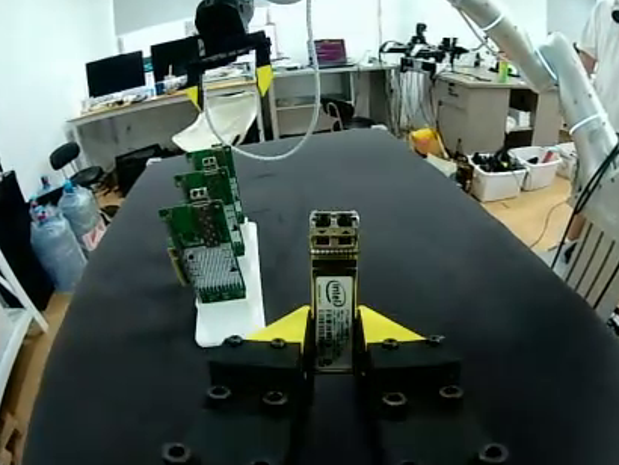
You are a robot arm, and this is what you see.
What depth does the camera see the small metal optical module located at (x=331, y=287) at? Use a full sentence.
The scene depth at the small metal optical module located at (x=331, y=287) is 4 inches.
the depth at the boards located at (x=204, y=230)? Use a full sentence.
The boards located at (x=204, y=230) appear at a camera distance of 11 inches.
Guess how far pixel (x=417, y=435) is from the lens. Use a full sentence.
The distance from the camera to pixel (x=417, y=435) is 2 inches.
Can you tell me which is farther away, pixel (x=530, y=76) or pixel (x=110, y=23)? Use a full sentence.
Of pixel (x=530, y=76) and pixel (x=110, y=23), the camera is farther from pixel (x=110, y=23).
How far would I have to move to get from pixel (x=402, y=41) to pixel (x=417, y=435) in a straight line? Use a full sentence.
distance from pixel (x=402, y=41) to pixel (x=417, y=435) is roughly 137 inches
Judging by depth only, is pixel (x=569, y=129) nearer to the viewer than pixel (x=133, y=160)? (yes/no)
Yes.
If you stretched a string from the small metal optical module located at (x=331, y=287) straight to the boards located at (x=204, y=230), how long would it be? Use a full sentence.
As the crow flies, the small metal optical module located at (x=331, y=287) to the boards located at (x=204, y=230) is 8 inches.
